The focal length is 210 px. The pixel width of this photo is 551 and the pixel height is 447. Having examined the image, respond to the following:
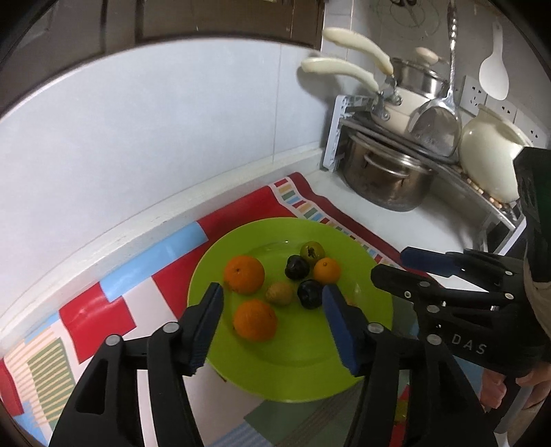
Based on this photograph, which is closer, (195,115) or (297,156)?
(195,115)

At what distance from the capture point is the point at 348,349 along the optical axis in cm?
7.2

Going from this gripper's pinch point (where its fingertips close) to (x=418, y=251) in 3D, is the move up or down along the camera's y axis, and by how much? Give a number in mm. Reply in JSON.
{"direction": "up", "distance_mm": 19}

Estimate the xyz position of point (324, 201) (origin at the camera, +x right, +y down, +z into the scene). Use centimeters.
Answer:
(8.5, -5.3, 34.3)

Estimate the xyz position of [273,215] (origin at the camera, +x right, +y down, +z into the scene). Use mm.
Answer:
(1, -27, 312)

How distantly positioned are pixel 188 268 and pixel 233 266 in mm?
73

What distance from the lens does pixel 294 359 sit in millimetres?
174

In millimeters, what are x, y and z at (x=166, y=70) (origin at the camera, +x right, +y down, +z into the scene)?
(-106, -162, 143)

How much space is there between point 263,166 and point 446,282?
352mm

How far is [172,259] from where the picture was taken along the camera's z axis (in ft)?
0.793

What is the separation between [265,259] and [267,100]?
21.9 cm

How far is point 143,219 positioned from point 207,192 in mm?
93

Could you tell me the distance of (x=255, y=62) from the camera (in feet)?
0.663

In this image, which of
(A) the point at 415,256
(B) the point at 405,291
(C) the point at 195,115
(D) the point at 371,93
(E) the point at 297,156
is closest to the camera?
(B) the point at 405,291

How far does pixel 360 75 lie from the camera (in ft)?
0.769

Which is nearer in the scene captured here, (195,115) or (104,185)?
(104,185)

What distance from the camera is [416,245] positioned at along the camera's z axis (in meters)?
0.296

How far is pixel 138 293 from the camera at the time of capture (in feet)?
0.685

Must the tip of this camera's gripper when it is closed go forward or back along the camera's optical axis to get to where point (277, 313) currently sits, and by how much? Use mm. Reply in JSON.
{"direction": "forward", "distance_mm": 78}

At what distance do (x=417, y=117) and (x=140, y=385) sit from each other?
496 mm

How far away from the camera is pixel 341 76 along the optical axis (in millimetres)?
313

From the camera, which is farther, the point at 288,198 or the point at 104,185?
the point at 288,198

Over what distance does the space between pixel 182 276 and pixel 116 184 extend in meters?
0.132

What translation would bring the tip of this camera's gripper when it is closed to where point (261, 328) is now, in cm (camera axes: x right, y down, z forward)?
(-1.0, 4.7, 3.8)

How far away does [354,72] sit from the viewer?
0.231 meters

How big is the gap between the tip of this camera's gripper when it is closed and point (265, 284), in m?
0.103

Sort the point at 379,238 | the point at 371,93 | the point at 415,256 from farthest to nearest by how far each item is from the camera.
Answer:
the point at 371,93
the point at 379,238
the point at 415,256
